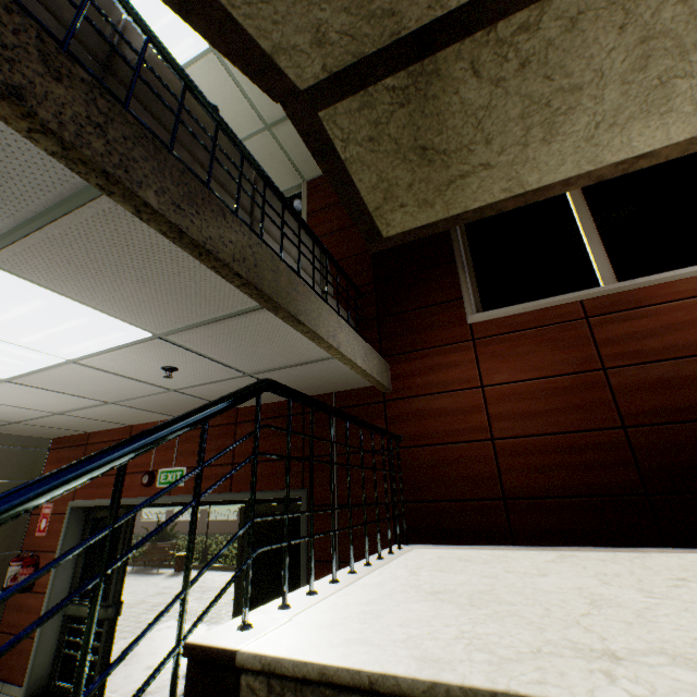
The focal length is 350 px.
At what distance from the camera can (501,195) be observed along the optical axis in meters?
3.70

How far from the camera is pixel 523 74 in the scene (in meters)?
2.63

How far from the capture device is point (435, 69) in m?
2.57

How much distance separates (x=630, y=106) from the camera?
288cm

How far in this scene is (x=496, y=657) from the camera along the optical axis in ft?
3.22

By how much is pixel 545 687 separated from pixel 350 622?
696 millimetres

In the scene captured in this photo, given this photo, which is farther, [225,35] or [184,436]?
[184,436]

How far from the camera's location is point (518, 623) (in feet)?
4.00

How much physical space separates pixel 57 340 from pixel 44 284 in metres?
0.82

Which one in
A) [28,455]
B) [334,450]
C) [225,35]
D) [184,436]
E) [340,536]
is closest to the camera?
[225,35]

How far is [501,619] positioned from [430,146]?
3.38 m

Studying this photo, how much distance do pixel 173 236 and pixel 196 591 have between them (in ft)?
46.2

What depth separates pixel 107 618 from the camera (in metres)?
4.49

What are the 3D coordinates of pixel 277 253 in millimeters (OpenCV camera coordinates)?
(-532, -711, 2600)

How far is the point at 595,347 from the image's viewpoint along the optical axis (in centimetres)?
310

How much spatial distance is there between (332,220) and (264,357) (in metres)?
2.85

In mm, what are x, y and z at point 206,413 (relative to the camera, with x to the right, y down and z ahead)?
(-518, 236, 1271)

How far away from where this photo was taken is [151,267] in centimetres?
176

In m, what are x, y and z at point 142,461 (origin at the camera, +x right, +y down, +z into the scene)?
(-2.93, 1.60, 4.94)

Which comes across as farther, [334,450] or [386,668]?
[334,450]

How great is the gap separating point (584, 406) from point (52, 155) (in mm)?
3668

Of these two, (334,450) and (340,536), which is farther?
(334,450)

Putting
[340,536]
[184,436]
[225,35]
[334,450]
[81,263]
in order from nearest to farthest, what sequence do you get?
[81,263] < [225,35] < [340,536] < [334,450] < [184,436]
